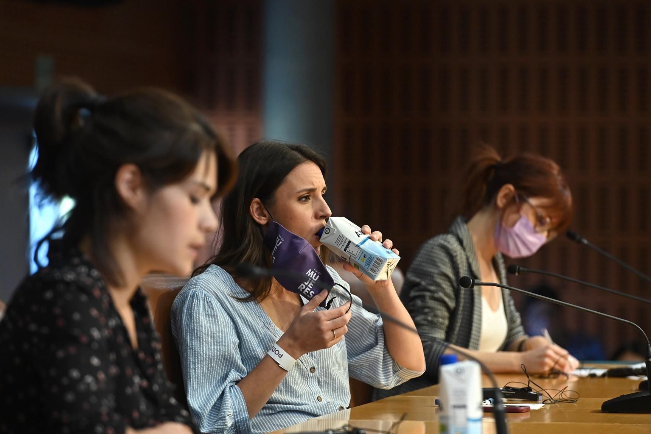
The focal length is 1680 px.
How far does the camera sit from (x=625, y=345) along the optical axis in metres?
10.2

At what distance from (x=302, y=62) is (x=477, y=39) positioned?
1839mm

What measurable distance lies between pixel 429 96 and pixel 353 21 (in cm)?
90

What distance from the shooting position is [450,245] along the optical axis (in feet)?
22.6

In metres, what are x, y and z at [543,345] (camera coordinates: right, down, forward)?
(0.86, 0.51, 6.69)

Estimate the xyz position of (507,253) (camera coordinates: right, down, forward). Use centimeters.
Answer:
(78, 16, 726)

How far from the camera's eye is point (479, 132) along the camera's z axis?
46.6 feet

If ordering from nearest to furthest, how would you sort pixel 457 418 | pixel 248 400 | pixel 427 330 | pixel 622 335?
pixel 457 418 → pixel 248 400 → pixel 427 330 → pixel 622 335

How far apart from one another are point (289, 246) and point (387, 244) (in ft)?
1.19

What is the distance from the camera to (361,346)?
209 inches

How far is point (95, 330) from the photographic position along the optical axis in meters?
2.73

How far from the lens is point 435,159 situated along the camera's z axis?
14299 mm

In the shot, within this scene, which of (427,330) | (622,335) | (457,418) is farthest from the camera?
(622,335)

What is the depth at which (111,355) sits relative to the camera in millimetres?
2872

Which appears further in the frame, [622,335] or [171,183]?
[622,335]

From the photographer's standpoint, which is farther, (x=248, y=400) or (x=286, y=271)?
(x=248, y=400)

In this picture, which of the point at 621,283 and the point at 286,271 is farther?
the point at 621,283

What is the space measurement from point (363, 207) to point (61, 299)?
1162 centimetres

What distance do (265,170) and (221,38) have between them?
989cm

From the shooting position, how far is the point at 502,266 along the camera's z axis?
24.2 feet

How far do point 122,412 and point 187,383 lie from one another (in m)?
1.39

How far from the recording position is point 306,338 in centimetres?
426

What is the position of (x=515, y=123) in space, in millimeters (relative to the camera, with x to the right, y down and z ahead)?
(1587, -784, 14113)
